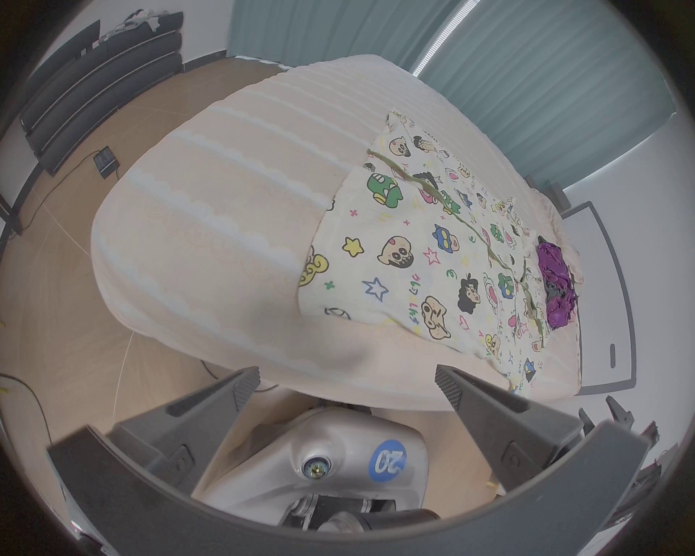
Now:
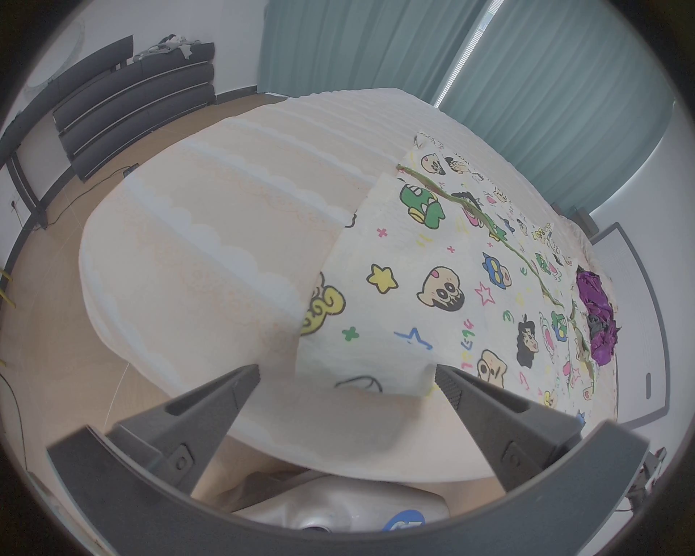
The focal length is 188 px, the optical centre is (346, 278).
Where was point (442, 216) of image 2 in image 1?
[400, 198]
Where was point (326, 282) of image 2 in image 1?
[315, 252]
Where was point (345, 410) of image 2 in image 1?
[332, 331]
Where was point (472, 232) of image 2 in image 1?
[426, 208]
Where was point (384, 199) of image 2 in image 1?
[355, 187]
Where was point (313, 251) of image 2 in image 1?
[304, 229]
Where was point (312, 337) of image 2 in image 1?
[306, 287]
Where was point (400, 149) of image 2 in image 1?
[373, 131]
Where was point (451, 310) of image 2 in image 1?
[402, 267]
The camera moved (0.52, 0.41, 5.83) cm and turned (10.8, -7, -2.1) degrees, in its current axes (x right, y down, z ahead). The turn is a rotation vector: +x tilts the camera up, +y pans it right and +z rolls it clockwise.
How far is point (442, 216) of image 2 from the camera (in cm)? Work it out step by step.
Same point in image 1: (400, 198)
Lens distortion: too large to triangulate
Depth ≈ 16.2 cm
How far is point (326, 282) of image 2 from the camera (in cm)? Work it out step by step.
Same point in image 1: (315, 252)
Lens distortion: small
With the camera's turn undone = (315, 252) rotated by (-10.8, 7, 2.1) degrees = (339, 287)
Shift in x = 339 − 326 = 13 px
Pixels from centre = 339 − 346 = -7 px
Depth = (focal length × move right − pixels from centre × move ahead) ÷ shift = (188 × 0.52 − (-7) × 5.83) ÷ 13 = (97.76 − (-40.81)) ÷ 13 = 138.57 ÷ 13 = 10.7 cm
